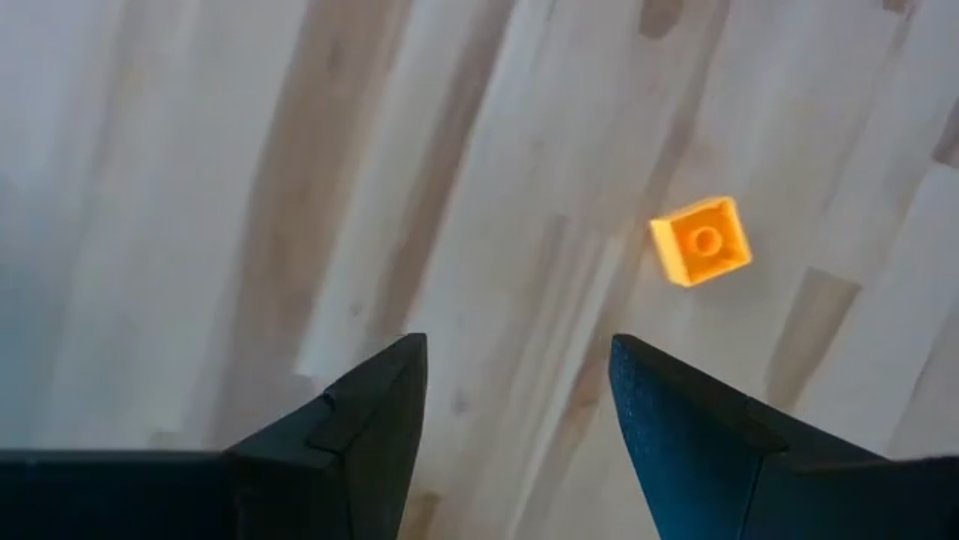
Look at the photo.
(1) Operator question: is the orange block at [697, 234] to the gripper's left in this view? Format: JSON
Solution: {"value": false}
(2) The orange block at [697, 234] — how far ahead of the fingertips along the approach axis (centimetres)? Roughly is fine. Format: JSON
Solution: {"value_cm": 12}
